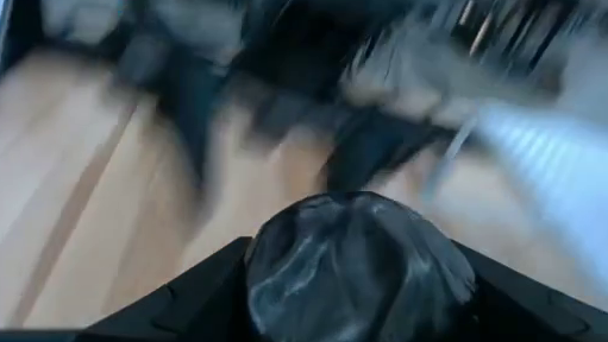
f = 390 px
farther target (the glossy near-black fruit seen at 357,284, the surface at 288,196) = surface at 288,196
farther from camera (the surface at 339,202 vs the surface at 581,135) = surface at 581,135
est. distance the glossy near-black fruit seen at 357,284 to the surface at 420,197 (m) = 0.453
